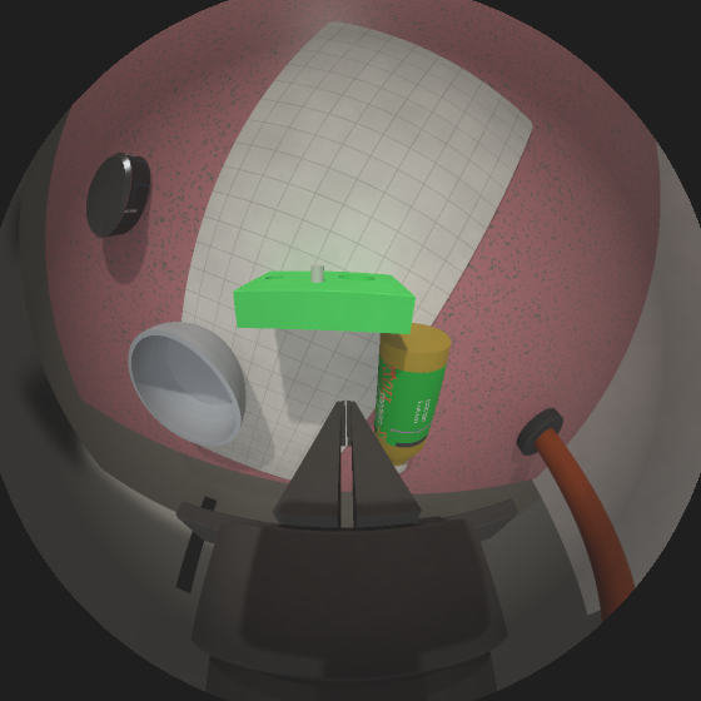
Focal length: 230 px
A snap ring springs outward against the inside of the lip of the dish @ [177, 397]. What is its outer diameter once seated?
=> 12.1 centimeters.
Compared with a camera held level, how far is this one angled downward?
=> 62°.
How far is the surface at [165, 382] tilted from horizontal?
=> 63°.
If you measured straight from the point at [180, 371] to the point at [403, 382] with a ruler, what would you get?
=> 22.6 centimeters.
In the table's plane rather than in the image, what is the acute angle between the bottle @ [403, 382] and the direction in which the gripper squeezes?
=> 89°.
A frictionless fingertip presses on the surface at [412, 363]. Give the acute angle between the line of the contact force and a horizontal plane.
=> 72°.
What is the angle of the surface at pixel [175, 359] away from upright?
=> 90°.
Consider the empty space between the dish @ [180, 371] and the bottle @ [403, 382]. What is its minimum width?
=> 11.2 centimeters.
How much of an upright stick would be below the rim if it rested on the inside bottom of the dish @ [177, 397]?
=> 4.5 centimeters.
